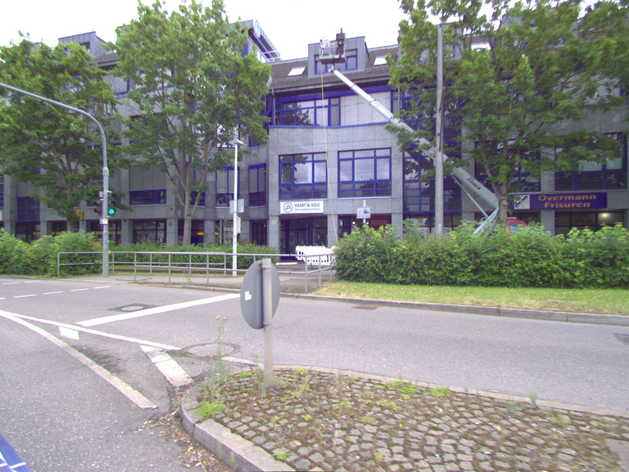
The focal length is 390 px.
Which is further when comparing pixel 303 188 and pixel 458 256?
pixel 303 188

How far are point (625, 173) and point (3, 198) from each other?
4135 centimetres

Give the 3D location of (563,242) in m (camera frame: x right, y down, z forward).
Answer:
(6.88, 0.17, 11.16)

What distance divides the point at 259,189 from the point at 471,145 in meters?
14.1

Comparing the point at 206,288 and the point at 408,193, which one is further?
the point at 408,193

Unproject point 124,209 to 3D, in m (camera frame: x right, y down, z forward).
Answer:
(-11.91, -1.60, 24.05)

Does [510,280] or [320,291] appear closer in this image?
[320,291]

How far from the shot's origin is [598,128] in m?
17.3

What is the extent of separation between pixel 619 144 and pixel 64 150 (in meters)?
27.5

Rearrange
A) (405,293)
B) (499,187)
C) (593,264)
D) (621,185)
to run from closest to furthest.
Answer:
(405,293), (593,264), (499,187), (621,185)

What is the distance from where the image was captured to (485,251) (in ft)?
37.5

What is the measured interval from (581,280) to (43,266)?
18193 mm

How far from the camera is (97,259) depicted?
51.4 ft

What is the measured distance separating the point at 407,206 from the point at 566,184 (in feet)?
25.8

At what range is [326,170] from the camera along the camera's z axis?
2356cm

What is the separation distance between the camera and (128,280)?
13.5 metres

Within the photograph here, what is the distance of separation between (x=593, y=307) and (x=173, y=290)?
9.31 m

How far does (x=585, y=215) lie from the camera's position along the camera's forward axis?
22.6 m

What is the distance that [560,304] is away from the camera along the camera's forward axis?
7250 millimetres

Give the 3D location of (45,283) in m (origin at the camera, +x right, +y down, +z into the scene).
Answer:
(-9.09, 1.54, 12.87)

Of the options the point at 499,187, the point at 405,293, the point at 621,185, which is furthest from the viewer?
the point at 621,185

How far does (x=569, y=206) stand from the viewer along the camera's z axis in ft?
66.3

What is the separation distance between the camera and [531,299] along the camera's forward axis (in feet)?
25.1
